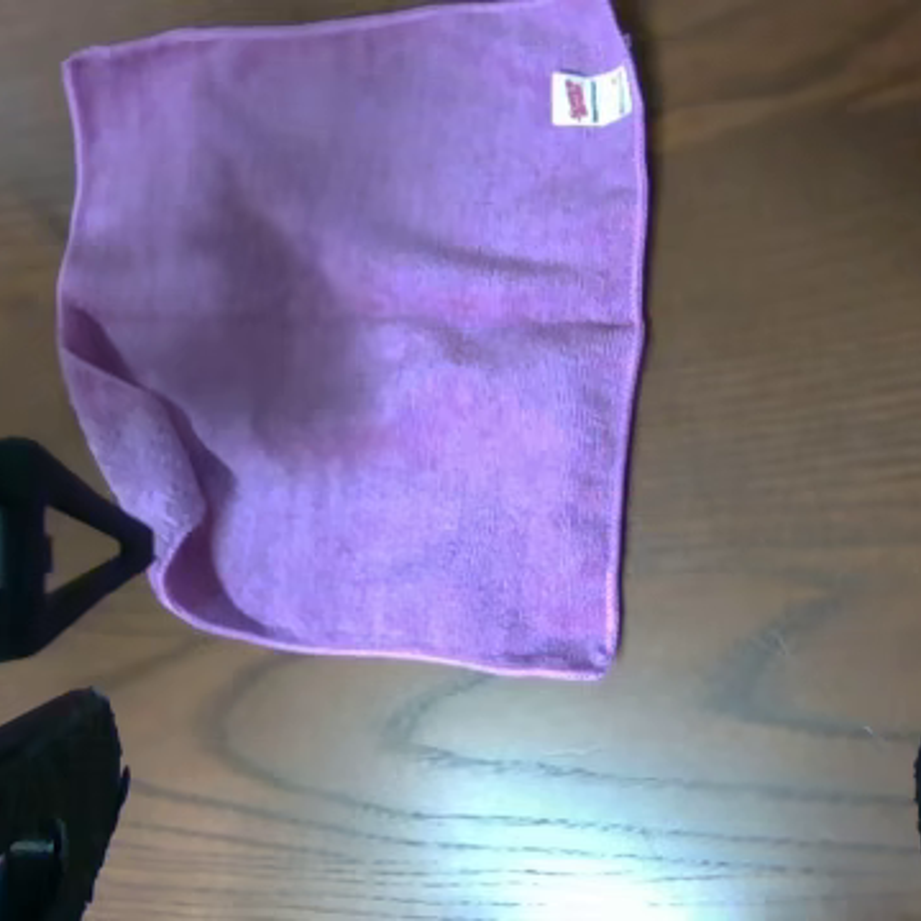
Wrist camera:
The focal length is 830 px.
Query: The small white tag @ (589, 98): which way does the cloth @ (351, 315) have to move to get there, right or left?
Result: Right.
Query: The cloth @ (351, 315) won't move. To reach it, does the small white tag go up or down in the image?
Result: Down.
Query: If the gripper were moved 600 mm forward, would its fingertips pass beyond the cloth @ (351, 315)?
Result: Yes.
